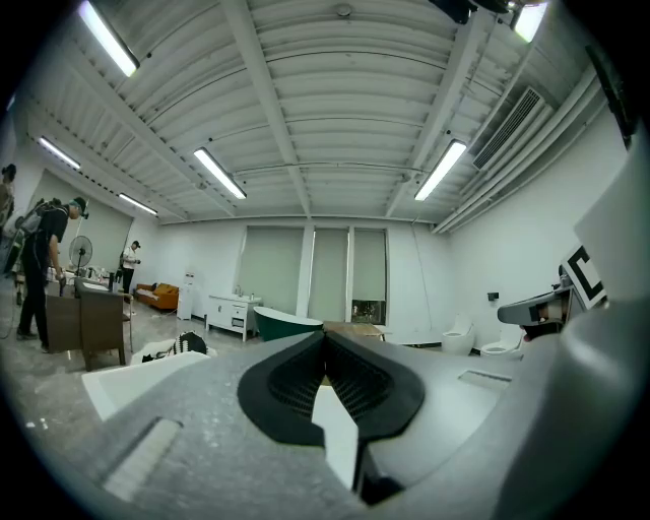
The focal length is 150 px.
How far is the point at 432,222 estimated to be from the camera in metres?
3.013

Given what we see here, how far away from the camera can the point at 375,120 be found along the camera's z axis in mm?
1341

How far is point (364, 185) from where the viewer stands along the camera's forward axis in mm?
2512

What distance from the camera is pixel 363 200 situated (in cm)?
296.7

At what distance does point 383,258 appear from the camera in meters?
3.288

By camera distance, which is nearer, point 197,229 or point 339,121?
point 339,121

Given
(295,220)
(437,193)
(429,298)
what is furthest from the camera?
(295,220)

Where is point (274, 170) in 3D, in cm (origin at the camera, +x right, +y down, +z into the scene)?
(-79.9, -142.2, 224.9)

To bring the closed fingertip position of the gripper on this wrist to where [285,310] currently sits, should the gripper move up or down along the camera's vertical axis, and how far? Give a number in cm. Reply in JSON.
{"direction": "down", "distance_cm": 109.6}

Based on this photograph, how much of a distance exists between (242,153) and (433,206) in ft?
12.029

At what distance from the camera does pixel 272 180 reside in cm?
249.2

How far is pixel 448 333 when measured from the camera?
2056 mm

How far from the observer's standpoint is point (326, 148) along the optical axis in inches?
72.20

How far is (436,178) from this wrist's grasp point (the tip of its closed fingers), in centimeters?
240.1

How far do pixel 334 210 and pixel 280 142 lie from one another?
1.898 meters

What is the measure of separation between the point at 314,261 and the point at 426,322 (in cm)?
274.4

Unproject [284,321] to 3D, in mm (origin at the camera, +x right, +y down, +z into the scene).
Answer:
(-630, 1045, 2343)

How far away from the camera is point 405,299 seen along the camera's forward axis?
114.05 inches

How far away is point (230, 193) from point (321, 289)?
9.385 ft

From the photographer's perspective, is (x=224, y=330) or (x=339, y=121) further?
(x=224, y=330)

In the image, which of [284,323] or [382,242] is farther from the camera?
[382,242]

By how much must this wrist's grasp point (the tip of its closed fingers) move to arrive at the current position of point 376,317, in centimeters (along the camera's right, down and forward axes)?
(109.6, 121.7, 290.5)

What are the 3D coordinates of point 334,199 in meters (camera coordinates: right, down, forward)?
(0.222, -1.181, 3.029)

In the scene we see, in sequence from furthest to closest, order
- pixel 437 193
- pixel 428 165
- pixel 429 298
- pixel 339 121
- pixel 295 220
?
pixel 295 220 → pixel 429 298 → pixel 437 193 → pixel 428 165 → pixel 339 121

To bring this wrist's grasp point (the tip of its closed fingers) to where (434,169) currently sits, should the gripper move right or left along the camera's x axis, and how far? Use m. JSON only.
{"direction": "right", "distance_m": 1.386}

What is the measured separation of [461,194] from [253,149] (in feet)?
11.710

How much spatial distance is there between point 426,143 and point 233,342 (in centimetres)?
414.2
